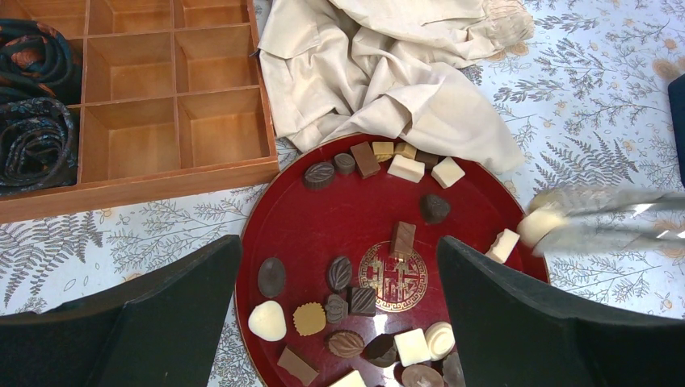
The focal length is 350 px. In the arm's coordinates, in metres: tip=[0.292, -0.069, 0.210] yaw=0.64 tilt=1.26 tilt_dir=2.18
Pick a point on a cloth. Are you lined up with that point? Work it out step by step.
Cloth: at (41, 64)
Spot straight below the gripper: (322, 294)
Offset right in the picture ~ -0.267 m
Offset up in the picture ~ 0.194 m
Picture right, in the arm's axes = (cos(yaw), sin(yaw)) = (cos(0.64), sin(0.64)) = (0.802, 0.597)
Picture up, in the arm's axes = (-sin(yaw), cos(yaw)) = (-0.597, 0.802)
Move = offset right * picture right + offset up * picture up = -0.267 * (0.802, 0.597) + 0.194 * (-0.597, 0.802) = (-0.330, -0.004) m
Target = tip + move = (0.292, -0.069) + (-0.330, -0.004) = (-0.038, -0.073) m
Length of the move = sqrt((-0.330)**2 + (-0.004)**2) = 0.330 m
Lined up (within 0.02 m)? 0.330 >= 0.02, so no
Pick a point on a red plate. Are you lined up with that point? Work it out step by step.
Red plate: at (310, 226)
Spot straight below the gripper: (322, 294)
Offset right in the picture ~ -0.014 m
Offset up in the picture ~ 0.067 m
Picture right, in the arm's axes = (cos(yaw), sin(yaw)) = (cos(0.64), sin(0.64)) = (0.802, 0.597)
Picture up, in the arm's axes = (-sin(yaw), cos(yaw)) = (-0.597, 0.802)
Move = offset right * picture right + offset up * picture up = -0.014 * (0.802, 0.597) + 0.067 * (-0.597, 0.802) = (-0.051, 0.045) m
Target = tip + move = (0.292, -0.069) + (-0.051, 0.045) = (0.241, -0.024) m
Length of the move = sqrt((-0.051)**2 + 0.045**2) = 0.068 m
Lined up (within 0.02 m)? 0.068 >= 0.02, so no
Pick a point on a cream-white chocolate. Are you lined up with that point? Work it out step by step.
Cream-white chocolate: at (405, 168)
Spot straight below the gripper: (322, 294)
Offset right in the picture ~ 0.085 m
Offset up in the picture ~ 0.129 m
Picture right, in the arm's axes = (cos(yaw), sin(yaw)) = (cos(0.64), sin(0.64)) = (0.802, 0.597)
Picture up, in the arm's axes = (-sin(yaw), cos(yaw)) = (-0.597, 0.802)
Move = offset right * picture right + offset up * picture up = 0.085 * (0.802, 0.597) + 0.129 * (-0.597, 0.802) = (-0.009, 0.154) m
Target = tip + move = (0.292, -0.069) + (-0.009, 0.154) = (0.283, 0.085) m
Length of the move = sqrt((-0.009)**2 + 0.154**2) = 0.154 m
Lined up (within 0.02 m)? 0.154 >= 0.02, so no
